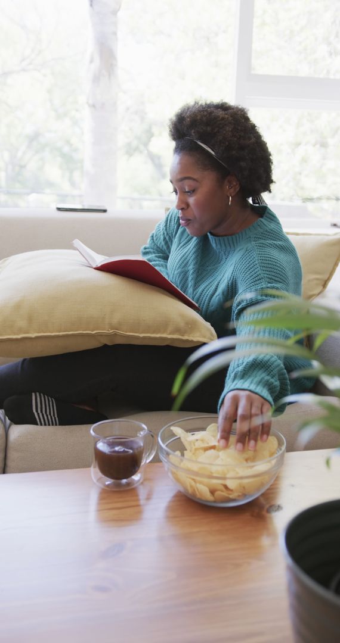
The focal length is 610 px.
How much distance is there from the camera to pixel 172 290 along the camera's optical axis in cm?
148

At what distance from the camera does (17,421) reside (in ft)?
4.67

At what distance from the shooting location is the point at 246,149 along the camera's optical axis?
1624mm

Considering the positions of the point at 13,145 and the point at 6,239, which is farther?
the point at 13,145

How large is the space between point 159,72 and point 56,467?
7.17 ft

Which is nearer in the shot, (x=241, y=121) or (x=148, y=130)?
(x=241, y=121)

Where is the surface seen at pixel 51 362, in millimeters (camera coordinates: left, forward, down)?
(284, 1463, 97)

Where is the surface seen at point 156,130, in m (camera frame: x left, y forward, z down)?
(0.07, 3.00, -0.94)

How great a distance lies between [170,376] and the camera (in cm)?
147

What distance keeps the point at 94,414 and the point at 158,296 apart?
319 mm

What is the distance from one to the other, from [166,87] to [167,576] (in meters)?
2.63

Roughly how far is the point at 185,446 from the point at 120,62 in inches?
94.3

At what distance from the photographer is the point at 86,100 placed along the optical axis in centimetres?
284

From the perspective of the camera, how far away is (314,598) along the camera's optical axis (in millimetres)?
458

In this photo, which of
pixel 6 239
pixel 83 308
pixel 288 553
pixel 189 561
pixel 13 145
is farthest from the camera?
pixel 13 145

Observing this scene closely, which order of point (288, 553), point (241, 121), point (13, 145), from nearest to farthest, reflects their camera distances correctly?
point (288, 553) → point (241, 121) → point (13, 145)

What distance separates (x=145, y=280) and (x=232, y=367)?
0.41 m

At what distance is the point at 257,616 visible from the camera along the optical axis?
2.19ft

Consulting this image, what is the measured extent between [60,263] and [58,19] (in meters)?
1.73

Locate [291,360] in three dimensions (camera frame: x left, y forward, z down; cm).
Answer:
(-31, 155, 10)

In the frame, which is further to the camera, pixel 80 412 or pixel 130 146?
pixel 130 146

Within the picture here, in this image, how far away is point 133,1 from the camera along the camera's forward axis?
9.29 ft

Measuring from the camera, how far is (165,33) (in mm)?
2889
